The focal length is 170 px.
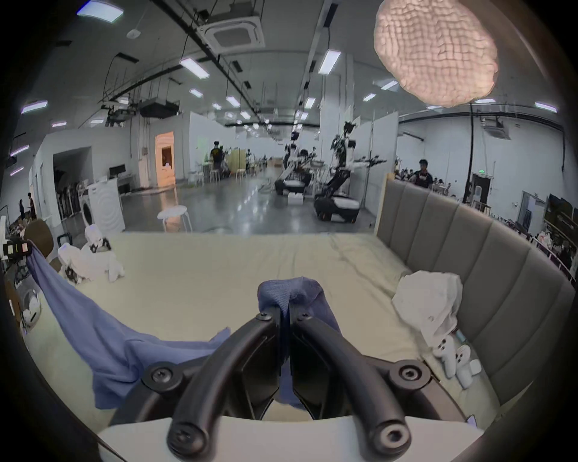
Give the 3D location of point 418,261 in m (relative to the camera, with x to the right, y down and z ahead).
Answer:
(0.550, 0.129, 0.590)

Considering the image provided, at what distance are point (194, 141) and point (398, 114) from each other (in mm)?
6661

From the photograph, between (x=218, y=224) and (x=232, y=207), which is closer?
(x=218, y=224)

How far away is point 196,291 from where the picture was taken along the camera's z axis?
513 millimetres

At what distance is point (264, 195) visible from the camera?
4083 millimetres

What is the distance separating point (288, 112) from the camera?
19.902 feet

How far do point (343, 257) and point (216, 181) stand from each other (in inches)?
245.92

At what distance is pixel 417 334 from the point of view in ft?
1.15

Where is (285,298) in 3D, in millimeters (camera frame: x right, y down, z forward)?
(-2, 42, 101)

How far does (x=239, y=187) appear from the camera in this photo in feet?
15.92

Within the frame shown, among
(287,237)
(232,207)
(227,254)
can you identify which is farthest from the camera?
(232,207)

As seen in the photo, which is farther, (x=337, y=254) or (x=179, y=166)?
(x=179, y=166)

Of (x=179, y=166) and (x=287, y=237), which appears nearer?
(x=287, y=237)

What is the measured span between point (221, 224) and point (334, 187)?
5.828 ft

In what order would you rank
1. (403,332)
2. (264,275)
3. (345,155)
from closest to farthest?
(403,332), (264,275), (345,155)

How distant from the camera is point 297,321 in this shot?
0.08 meters

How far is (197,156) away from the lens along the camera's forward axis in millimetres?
5711

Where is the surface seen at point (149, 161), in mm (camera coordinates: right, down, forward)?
(-5784, -2876, 5121)

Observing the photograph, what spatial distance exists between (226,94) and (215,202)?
16.658 ft

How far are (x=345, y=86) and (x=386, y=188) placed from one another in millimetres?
5814

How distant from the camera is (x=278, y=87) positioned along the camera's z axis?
17.728ft

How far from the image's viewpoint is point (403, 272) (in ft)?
2.04

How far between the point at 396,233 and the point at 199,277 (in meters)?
0.92
